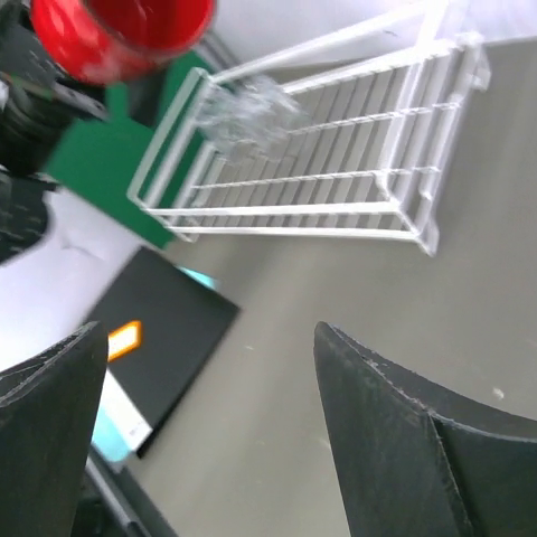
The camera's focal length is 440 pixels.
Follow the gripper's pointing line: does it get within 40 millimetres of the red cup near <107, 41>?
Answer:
No.
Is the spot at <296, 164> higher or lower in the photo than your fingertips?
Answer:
Higher.
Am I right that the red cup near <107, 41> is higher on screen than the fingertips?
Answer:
Yes.
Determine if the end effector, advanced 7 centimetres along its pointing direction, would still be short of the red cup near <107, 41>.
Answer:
Yes.
